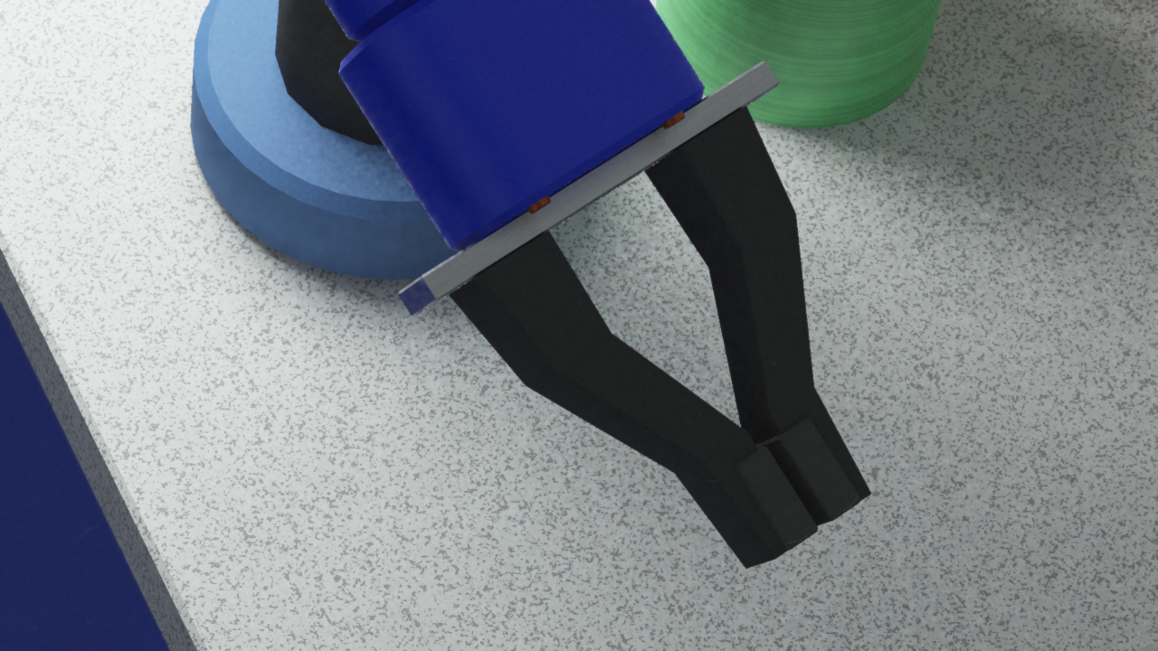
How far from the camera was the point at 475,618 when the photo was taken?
1070 mm

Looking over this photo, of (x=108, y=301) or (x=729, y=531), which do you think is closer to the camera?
(x=729, y=531)

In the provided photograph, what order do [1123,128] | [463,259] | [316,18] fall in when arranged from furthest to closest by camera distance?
[1123,128]
[316,18]
[463,259]

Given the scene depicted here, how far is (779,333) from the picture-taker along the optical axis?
81.4 cm

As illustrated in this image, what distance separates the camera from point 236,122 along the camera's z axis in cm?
111.6

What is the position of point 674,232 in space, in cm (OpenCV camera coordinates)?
(2.8, -2.7, 115.4)

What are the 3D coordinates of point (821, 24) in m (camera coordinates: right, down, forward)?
(0.069, -0.086, 1.144)

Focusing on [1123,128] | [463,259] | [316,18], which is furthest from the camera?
[1123,128]

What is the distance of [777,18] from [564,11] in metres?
0.350

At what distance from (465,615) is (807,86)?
0.200 metres

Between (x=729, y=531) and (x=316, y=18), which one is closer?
(x=729, y=531)

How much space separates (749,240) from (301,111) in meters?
0.328

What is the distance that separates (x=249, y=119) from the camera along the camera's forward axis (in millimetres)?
1117

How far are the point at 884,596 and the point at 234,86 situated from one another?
0.757ft

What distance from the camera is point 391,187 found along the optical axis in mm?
1108

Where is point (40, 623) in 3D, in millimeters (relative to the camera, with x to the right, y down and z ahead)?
(-267, 148, 1985)

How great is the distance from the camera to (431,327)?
112.5 cm

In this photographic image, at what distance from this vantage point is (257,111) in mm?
1119

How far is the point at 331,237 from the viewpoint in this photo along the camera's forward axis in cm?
111.5

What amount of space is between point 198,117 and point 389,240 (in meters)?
0.067

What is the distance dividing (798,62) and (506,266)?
14.72 inches

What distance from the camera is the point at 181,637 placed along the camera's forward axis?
1070mm
